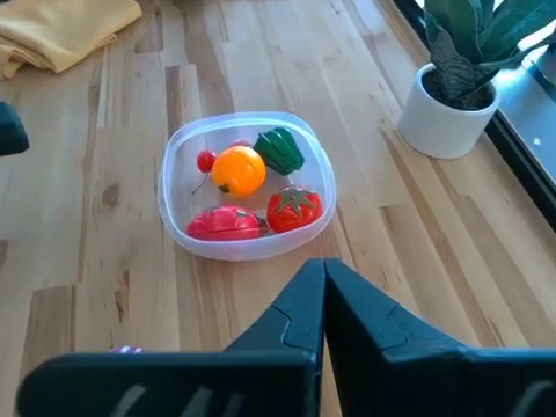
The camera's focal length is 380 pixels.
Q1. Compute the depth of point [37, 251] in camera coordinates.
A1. Approx. 38.2 centimetres

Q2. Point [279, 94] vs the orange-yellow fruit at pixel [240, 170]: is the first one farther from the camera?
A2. Yes

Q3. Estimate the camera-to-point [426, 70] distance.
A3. Approx. 45.0 centimetres

